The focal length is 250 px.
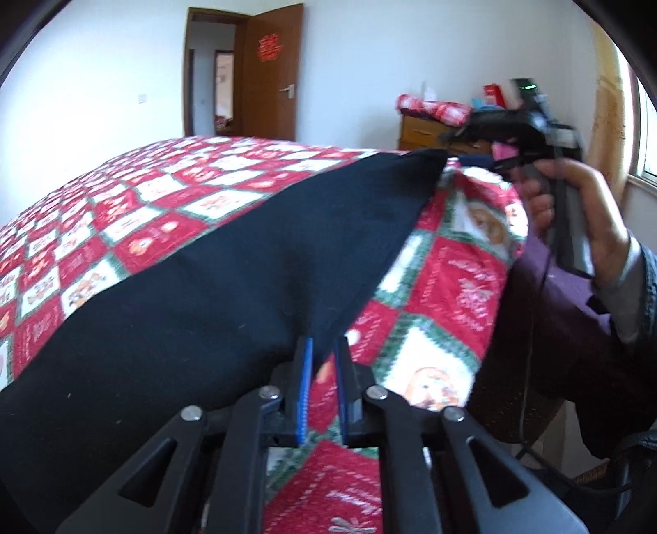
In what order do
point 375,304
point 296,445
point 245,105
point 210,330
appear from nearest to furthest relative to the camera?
1. point 296,445
2. point 210,330
3. point 375,304
4. point 245,105

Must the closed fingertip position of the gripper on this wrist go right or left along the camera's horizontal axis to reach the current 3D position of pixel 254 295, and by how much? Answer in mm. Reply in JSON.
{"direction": "left", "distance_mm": 43}

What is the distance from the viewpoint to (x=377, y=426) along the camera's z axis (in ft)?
0.218

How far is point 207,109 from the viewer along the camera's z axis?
10.598 ft

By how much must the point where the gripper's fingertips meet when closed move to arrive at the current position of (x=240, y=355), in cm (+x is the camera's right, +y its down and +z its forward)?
(-4.5, 0.8, 0.1)

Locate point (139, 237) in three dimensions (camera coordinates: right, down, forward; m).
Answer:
(-0.209, -0.049, 0.231)

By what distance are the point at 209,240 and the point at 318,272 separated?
0.095 meters

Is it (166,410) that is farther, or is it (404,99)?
(404,99)

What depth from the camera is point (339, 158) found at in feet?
1.433

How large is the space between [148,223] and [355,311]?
0.903 feet

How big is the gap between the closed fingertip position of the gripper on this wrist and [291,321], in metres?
0.028

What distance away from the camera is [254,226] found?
0.666ft

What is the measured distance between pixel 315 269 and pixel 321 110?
2.488 meters

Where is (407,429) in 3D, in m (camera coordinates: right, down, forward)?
(0.024, 0.042, 0.058)

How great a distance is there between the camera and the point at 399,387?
0.423 ft

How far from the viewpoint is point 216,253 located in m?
0.180

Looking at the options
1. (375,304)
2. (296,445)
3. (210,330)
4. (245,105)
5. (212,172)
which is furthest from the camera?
(245,105)

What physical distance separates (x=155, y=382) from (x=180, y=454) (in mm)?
85

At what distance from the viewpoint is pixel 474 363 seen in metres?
0.147

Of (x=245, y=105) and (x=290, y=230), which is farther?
(x=245, y=105)

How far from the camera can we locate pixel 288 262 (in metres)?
0.178

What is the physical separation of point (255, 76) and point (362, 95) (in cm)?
129.9

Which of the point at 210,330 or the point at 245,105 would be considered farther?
the point at 245,105

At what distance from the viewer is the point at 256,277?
170mm

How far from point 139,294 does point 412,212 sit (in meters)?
0.249

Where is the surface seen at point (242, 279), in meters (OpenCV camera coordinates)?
(-0.054, 0.000, 0.167)

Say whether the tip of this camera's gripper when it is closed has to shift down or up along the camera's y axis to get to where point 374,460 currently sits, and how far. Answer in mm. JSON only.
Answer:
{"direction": "down", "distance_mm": 58}
